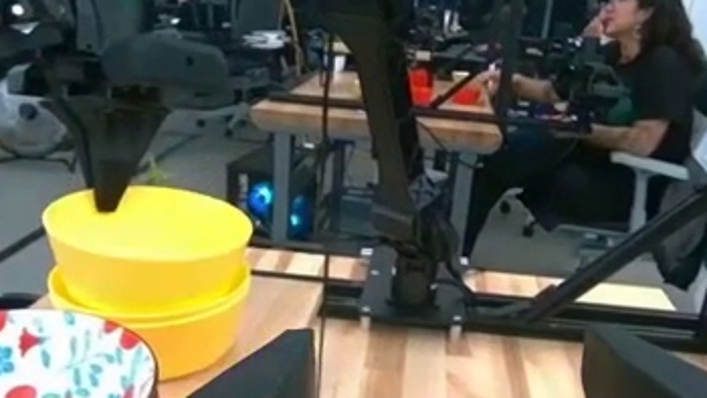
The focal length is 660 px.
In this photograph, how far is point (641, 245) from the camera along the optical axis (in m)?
0.72

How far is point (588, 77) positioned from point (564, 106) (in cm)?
21.9

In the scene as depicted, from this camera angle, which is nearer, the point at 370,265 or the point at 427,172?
the point at 427,172

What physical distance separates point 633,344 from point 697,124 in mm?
2377

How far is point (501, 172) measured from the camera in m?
2.29

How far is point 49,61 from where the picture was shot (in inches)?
15.98

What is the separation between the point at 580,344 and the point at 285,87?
1.72m

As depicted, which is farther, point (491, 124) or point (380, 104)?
point (491, 124)

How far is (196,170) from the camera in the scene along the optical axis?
13.006ft

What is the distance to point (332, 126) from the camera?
2.01 metres

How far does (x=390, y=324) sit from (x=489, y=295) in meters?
0.14

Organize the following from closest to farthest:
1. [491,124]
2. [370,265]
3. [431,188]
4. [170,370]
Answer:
[170,370] < [431,188] < [370,265] < [491,124]

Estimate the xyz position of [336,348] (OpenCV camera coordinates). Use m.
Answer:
(-0.018, 0.167, 0.722)

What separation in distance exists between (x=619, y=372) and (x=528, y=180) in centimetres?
230.3

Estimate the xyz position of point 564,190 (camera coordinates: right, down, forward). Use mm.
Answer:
(757, -28, 2304)

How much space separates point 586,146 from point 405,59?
1795 millimetres

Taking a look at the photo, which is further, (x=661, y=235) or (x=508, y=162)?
(x=508, y=162)

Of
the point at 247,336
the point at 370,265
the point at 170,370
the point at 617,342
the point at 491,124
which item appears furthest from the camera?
the point at 491,124

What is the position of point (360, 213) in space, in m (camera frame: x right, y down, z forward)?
(0.039, 0.069, 3.075)

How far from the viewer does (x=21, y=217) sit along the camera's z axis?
3.17m

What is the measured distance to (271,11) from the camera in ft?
14.46

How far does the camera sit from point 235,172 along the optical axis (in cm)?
274.3

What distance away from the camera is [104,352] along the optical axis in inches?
11.51
